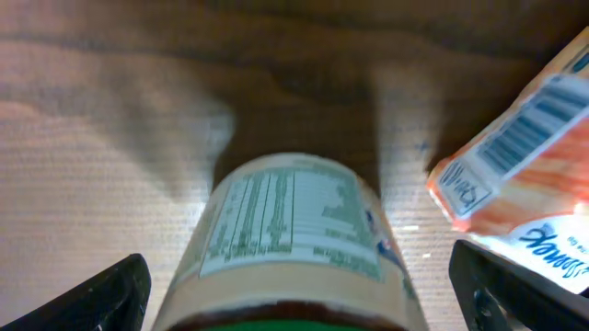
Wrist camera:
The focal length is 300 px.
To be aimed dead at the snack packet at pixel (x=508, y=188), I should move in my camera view up.
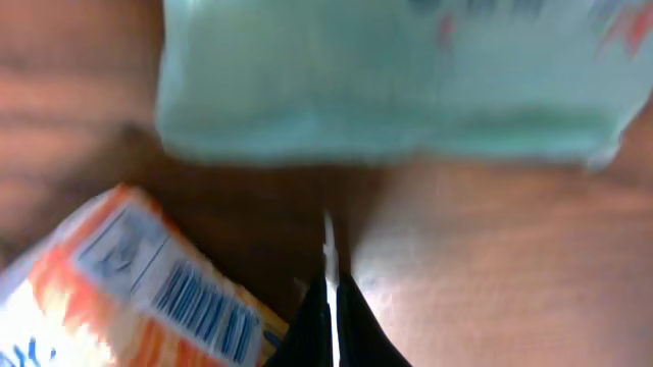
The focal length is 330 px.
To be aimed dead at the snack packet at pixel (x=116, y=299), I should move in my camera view up.
